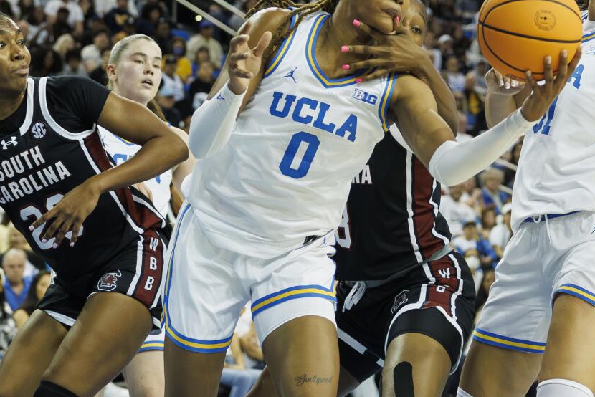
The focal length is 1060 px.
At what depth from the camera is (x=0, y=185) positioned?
4.46 meters

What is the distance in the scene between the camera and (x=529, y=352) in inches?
170

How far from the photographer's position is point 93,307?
172 inches

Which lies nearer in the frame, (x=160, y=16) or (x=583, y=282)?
(x=583, y=282)

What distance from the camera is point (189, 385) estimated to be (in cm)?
402

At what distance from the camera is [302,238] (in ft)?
13.3

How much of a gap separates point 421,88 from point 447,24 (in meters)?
15.5

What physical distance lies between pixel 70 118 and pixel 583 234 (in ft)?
7.11

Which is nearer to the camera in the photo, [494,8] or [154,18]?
[494,8]

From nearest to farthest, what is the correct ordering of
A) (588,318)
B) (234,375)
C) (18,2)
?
(588,318)
(234,375)
(18,2)

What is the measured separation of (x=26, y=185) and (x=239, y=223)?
99cm

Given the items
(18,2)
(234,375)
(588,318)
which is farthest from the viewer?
(18,2)

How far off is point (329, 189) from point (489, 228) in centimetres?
921

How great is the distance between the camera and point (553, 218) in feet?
13.7

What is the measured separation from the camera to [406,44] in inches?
161

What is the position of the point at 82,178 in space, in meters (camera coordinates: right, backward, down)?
(-0.90, -4.46, -0.08)

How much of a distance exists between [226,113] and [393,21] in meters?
0.75

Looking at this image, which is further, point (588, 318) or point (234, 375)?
point (234, 375)

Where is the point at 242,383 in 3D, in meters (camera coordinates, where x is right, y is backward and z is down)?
(-0.48, -9.26, 1.61)

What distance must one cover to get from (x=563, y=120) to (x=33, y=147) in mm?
2180

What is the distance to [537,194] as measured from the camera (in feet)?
13.8

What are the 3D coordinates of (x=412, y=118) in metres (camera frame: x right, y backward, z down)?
(0.43, -3.96, -0.30)

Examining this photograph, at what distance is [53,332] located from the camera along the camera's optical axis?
15.0 feet
